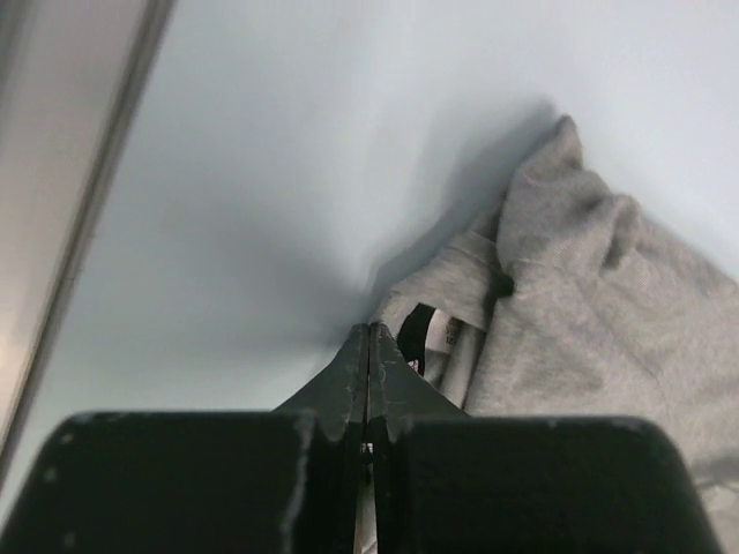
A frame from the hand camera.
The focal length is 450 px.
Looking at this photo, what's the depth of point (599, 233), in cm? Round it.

About 15 centimeters.

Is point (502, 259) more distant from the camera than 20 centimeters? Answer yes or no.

no

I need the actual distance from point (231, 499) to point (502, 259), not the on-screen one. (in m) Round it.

~0.13 meters

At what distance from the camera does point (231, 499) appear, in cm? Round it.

That's 3 centimeters.

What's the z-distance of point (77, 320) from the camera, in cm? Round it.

The camera is 12 centimeters from point (77, 320).

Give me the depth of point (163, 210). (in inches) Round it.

Somewhere near 5 inches.

